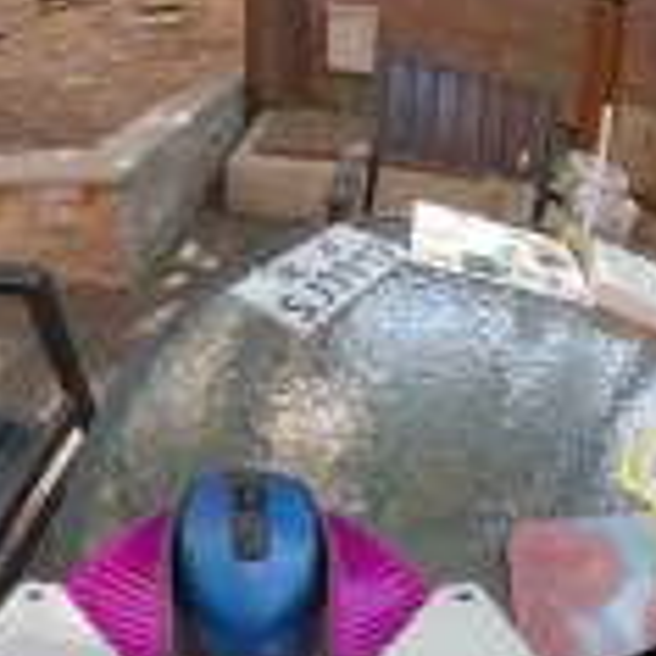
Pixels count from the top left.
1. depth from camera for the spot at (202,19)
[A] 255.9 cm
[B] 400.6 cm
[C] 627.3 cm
A
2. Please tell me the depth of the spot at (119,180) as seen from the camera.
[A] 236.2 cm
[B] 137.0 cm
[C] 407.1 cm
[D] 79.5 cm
B
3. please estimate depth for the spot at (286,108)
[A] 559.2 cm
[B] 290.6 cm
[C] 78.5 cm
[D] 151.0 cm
B
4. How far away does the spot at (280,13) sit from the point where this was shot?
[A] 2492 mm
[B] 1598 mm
A
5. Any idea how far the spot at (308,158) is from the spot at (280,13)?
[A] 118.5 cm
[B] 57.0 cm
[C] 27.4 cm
A
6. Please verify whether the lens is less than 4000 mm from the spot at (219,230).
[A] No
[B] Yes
B
